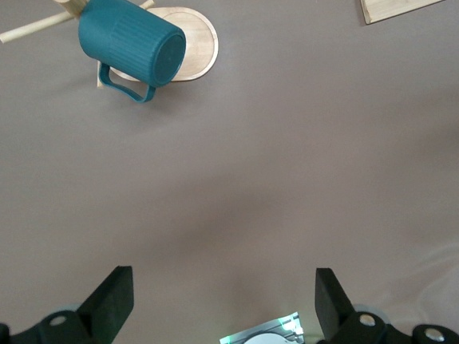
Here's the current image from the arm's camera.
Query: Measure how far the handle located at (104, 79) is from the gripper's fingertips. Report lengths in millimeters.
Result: roughly 345 millimeters
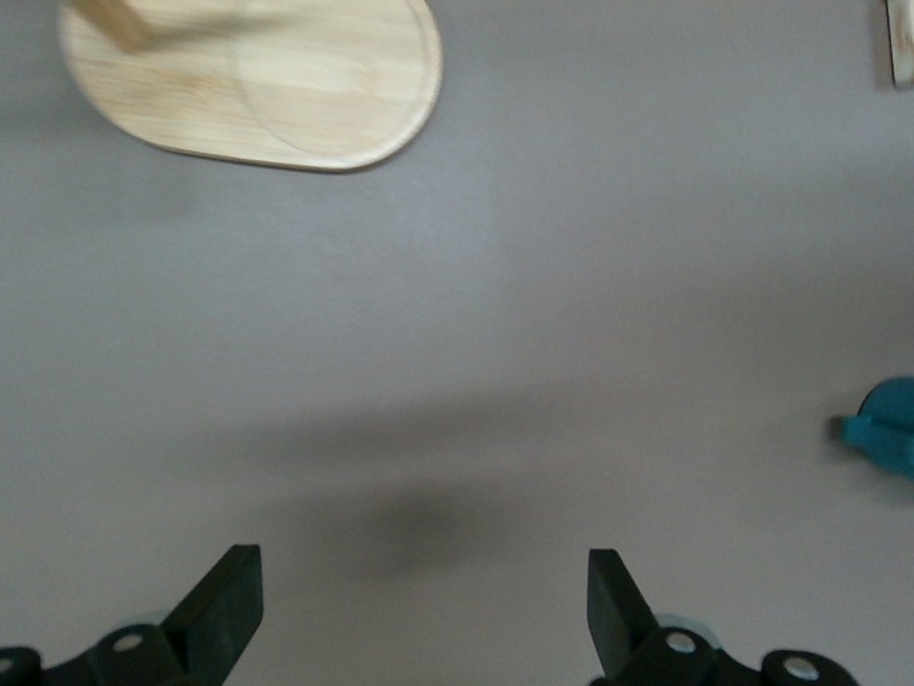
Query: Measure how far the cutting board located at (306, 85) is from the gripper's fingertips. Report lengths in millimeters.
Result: roughly 297 millimeters
